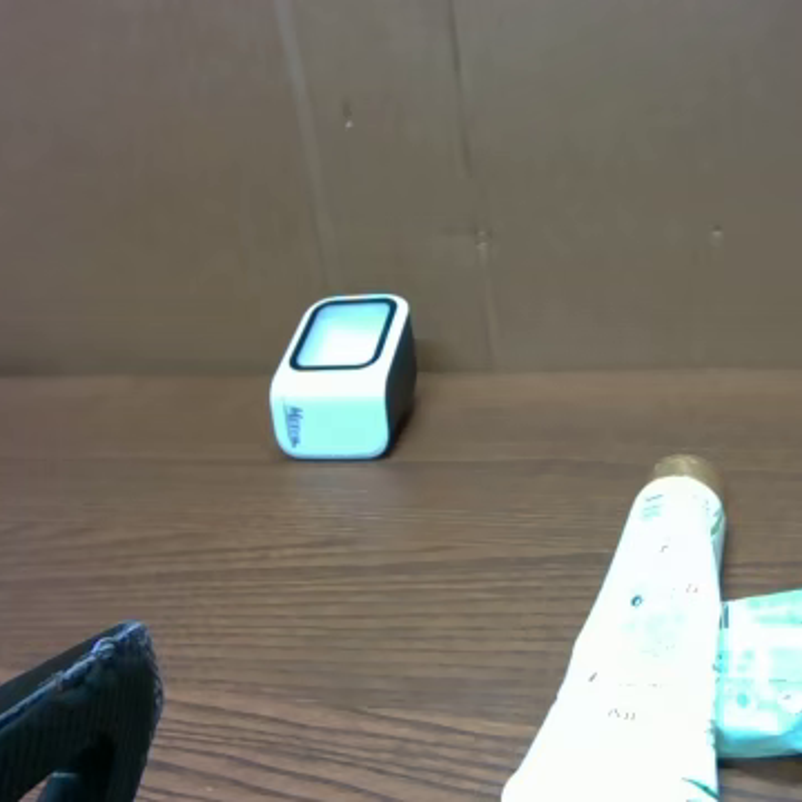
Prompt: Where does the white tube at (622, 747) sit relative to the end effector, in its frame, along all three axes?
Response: Right: 0.042 meters, down: 0.149 meters, forward: 0.110 meters

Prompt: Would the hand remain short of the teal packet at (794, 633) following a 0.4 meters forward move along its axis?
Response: No

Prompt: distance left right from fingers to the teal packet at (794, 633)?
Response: Right: 0.118 meters

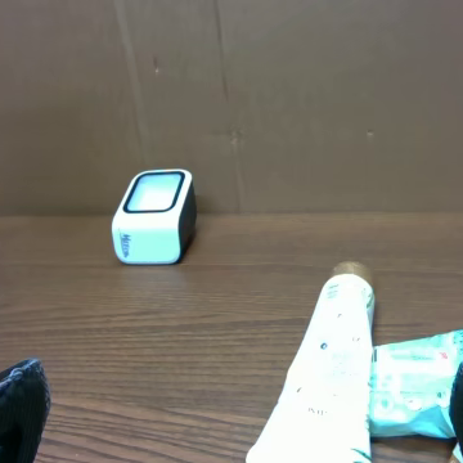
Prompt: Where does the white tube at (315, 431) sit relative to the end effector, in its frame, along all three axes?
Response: Right: 0.042 meters, down: 0.148 meters, forward: 0.109 meters

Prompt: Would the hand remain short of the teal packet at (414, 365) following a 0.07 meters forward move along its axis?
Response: Yes

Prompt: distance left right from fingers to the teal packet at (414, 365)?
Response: Right: 0.118 meters

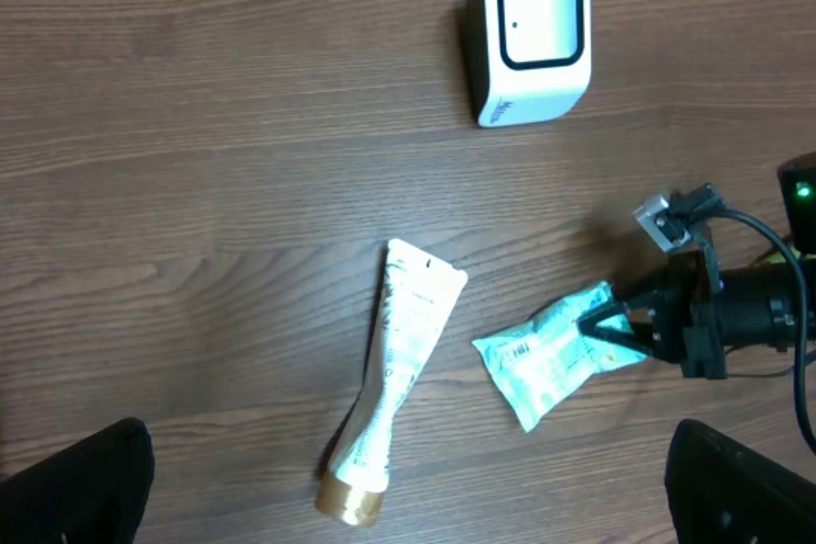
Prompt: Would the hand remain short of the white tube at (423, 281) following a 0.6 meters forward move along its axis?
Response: No

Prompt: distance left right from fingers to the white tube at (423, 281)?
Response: Right: 0.018 meters

